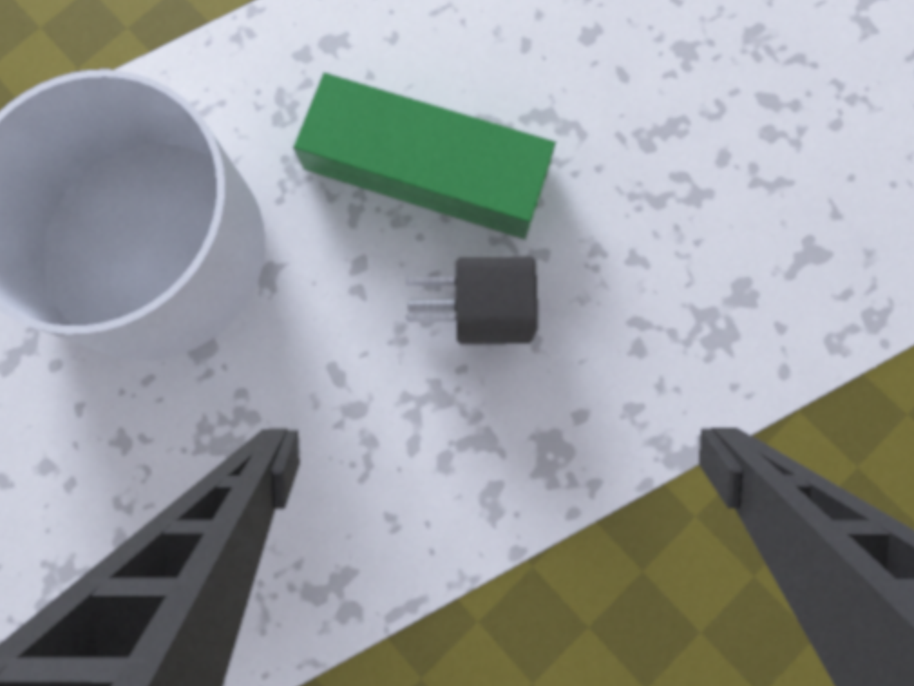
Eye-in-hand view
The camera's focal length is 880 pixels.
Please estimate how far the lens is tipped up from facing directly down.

9°

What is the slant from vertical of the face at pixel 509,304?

90°

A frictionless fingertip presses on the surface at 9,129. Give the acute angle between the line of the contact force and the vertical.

89°

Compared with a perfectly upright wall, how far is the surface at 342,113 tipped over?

90°

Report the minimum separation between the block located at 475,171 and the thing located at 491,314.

1.3 cm

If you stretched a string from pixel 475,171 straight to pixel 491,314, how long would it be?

5.3 cm

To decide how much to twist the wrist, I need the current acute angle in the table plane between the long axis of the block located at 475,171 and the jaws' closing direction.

19°

